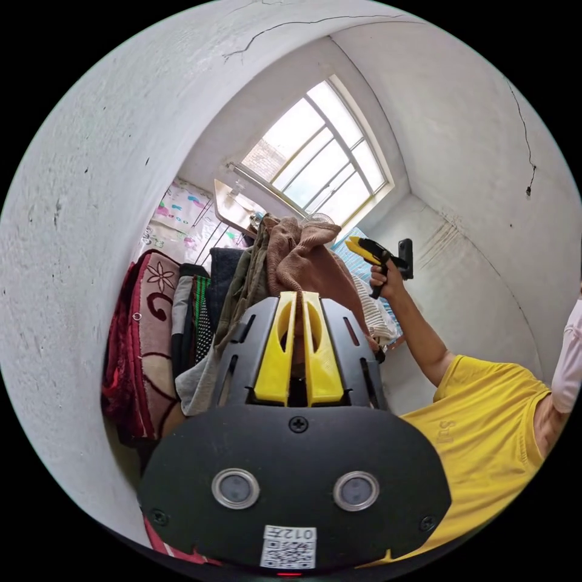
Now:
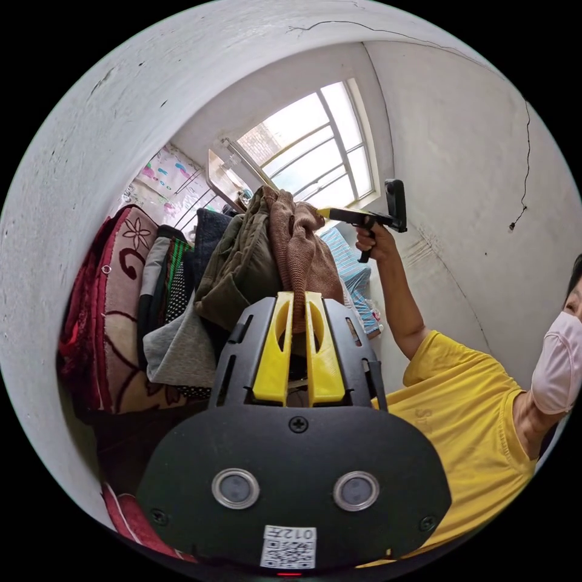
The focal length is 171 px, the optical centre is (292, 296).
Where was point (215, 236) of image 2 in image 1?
[229, 274]
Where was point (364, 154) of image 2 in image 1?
[368, 147]
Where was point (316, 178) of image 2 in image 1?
[327, 182]
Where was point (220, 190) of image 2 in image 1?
[231, 221]
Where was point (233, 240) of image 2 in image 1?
[244, 279]
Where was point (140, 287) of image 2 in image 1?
[171, 327]
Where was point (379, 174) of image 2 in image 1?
[388, 164]
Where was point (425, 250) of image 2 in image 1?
[451, 233]
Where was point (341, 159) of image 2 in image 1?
[347, 157]
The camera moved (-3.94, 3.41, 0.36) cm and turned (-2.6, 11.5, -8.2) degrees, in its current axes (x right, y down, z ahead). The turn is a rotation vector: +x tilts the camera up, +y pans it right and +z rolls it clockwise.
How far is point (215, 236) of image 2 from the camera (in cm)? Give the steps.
Same point in image 1: (229, 274)
Lens distortion: too large to triangulate
Depth by eye ≈ 31.0 cm
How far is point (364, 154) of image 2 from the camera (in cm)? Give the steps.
Same point in image 1: (368, 147)
Lens distortion: too large to triangulate
Depth by eye ≈ 212.0 cm
